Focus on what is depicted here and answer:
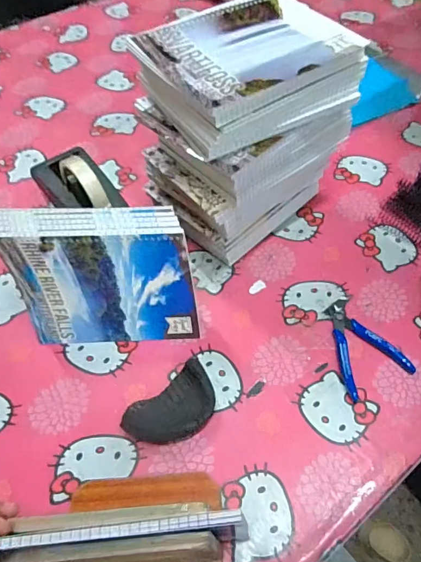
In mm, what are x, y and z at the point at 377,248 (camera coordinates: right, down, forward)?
(241, -44, 567)

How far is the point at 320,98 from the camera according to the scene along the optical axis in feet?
1.49

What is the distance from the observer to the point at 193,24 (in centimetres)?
47.9

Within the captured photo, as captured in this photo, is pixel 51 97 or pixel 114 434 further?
pixel 51 97

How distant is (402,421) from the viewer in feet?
1.37

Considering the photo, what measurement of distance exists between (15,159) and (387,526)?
1207mm

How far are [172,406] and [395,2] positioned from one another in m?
1.14

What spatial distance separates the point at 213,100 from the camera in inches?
15.63

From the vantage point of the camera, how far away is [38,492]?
0.42 meters

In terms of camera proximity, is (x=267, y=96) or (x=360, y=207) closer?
(x=267, y=96)

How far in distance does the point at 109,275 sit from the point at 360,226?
35.7 centimetres

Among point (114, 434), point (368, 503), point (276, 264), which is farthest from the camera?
point (276, 264)

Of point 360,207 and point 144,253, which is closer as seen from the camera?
point 144,253

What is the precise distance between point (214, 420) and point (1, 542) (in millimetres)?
226

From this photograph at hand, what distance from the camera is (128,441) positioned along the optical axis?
1.469 feet

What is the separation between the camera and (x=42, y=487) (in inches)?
16.79

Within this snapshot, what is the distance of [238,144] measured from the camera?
1.431ft

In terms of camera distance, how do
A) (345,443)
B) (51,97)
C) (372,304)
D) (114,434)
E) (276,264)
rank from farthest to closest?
(51,97) → (276,264) → (372,304) → (114,434) → (345,443)

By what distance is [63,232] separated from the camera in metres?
0.45

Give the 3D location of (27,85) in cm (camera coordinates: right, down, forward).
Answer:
(-34.8, -37.6, 92.9)

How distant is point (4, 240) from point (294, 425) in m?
0.36

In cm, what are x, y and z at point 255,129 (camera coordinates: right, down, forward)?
(5.1, -15.0, 43.5)

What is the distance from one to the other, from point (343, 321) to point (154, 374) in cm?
23.8
